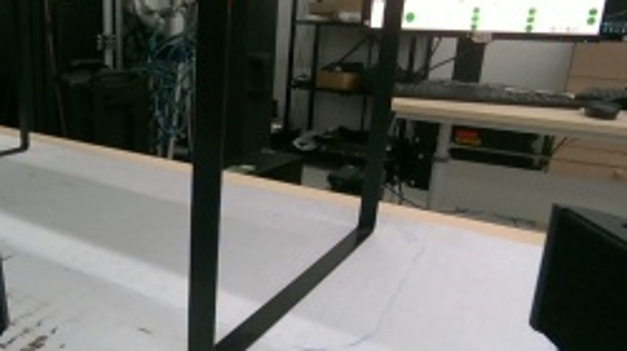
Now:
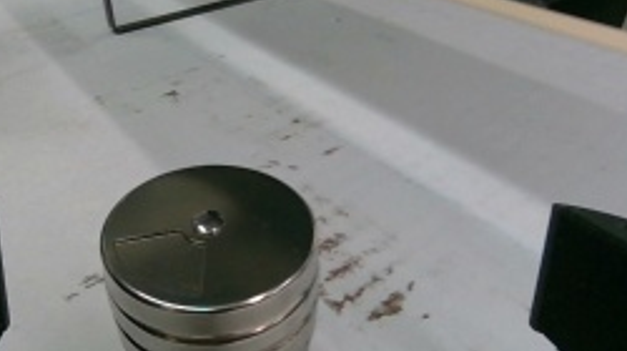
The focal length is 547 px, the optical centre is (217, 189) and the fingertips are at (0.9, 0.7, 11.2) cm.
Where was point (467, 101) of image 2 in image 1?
[123, 218]
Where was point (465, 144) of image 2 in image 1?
[115, 242]
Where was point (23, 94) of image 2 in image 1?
out of view
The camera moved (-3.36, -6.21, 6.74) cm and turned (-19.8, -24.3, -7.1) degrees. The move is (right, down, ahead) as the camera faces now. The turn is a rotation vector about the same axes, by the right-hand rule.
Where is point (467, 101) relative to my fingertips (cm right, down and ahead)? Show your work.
Same point in image 1: (123, 218)
Lens distortion: small
Without the rotation = (123, 218) rotated by (19.8, 24.3, 7.1) degrees = (372, 23)
Parallax in x = 372 − 467 = -95 px
Pixels from centre = 372 − 217 = 155 px
Depth = (focal length × move right − pixels from centre × move ahead) / parallax = (547 × (-3.36) − 155 × 6.74) / (-95) = (-1837.92 − 1044.7) / (-95) = -2882.62 / (-95) = 30.3 cm
Right of the camera = (x − centre x) × depth / focal length = (467 − 217) × 30.3 / 547 = 13.8 cm
Down from the camera = (y − centre y) × depth / focal length = (101 − 189) × 30.3 / 547 = -4.9 cm
From the fingertips = (right, down, depth) − fingertips = (13.8, -4.9, 30.3) − (0.9, 0.7, 11.2) = (12.9, -5.6, 19.1) cm
Would closing now pinch that exact spot? no
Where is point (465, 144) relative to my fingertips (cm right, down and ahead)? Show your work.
Same point in image 1: (115, 242)
Lens distortion: small
Without the rotation = (115, 242) rotated by (19.8, 24.3, 7.1) degrees = (359, 48)
Parallax in x = 359 − 465 = -106 px
Pixels from centre = 359 − 217 = 142 px
Depth = (focal length × move right − pixels from centre × move ahead) / parallax = (547 × (-3.36) − 142 × 6.74) / (-106) = (-1837.92 − 957.08) / (-106) = -2795 / (-106) = 26.4 cm
Right of the camera = (x − centre x) × depth / focal length = (465 − 217) × 26.4 / 547 = 12.0 cm
Down from the camera = (y − centre y) × depth / focal length = (144 − 189) × 26.4 / 547 = -2.2 cm
From the fingertips = (right, down, depth) − fingertips = (12.0, -2.2, 26.4) − (0.9, 0.7, 11.2) = (11.1, -2.9, 15.2) cm
Would closing now pinch that exact spot? no
